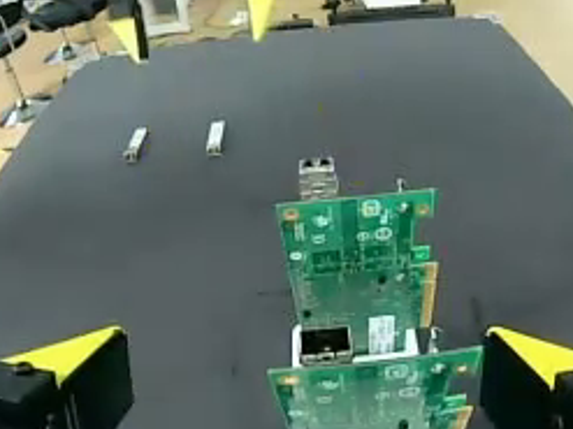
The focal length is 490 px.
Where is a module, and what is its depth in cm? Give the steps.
Position in the image: (363, 279)
Edges: (290, 282), (436, 269)
Span in pixels = sqrt((436 - 290)^2 + (282 - 269)^2) = 147 px
Real span: about 6.8 cm
Depth = focal length * real span / span in pixels = 490 * 6.8 / 147 = 22.7 cm
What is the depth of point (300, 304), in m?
0.231
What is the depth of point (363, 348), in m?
0.258
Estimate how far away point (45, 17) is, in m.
2.095
